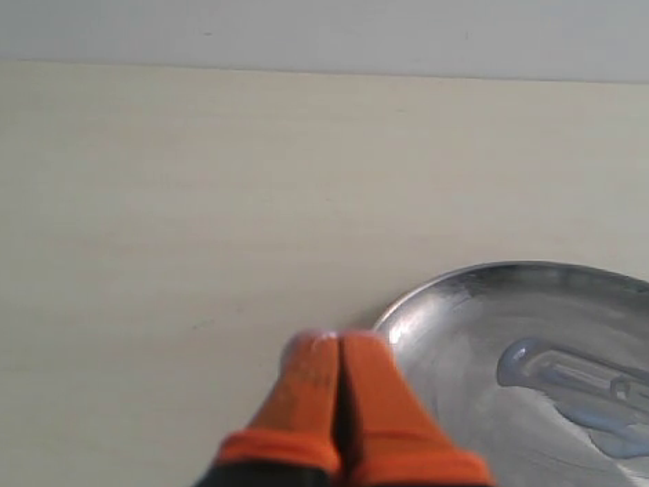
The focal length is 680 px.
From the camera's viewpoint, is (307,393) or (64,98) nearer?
(307,393)

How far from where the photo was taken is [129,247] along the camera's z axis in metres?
0.429

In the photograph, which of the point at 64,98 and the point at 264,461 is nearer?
the point at 264,461

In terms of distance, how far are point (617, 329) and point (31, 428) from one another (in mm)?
317

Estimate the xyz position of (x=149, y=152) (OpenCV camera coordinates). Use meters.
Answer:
(-0.134, -0.070, 0.523)

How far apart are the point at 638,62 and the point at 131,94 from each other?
0.508m

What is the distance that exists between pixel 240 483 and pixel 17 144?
50.6cm

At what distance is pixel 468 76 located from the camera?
2.253 ft

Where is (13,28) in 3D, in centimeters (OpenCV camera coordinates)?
(-28.1, -19.5, 61.5)

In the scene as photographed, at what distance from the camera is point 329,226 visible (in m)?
0.462

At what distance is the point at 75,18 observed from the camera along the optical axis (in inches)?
24.18

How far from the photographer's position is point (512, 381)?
363mm

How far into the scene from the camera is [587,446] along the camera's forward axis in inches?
13.19

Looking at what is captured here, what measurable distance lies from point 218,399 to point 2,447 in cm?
9.6

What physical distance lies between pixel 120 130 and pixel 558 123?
15.19 inches

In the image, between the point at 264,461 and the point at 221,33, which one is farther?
the point at 221,33

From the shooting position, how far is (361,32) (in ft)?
2.121

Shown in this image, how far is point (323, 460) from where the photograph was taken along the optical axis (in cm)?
8.1

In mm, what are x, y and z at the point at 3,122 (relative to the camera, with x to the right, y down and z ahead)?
(-253, -96, 543)

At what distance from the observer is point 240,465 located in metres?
0.077

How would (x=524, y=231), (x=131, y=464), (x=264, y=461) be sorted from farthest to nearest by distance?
(x=524, y=231), (x=131, y=464), (x=264, y=461)

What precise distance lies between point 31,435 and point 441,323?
0.215 m

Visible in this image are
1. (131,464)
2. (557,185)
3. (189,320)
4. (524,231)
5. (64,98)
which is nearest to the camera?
(131,464)
